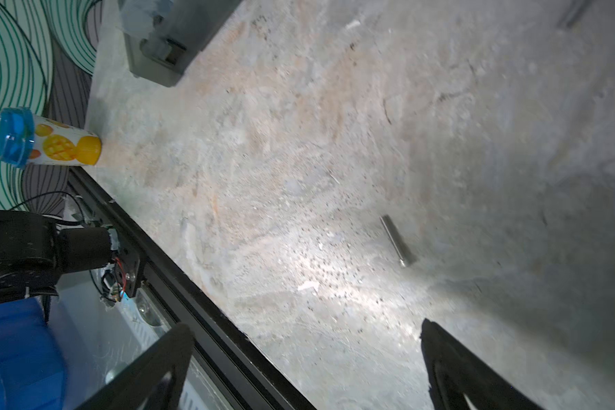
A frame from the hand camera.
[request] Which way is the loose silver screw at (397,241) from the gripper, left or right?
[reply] right
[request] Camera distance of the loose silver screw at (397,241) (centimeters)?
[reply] 16.4
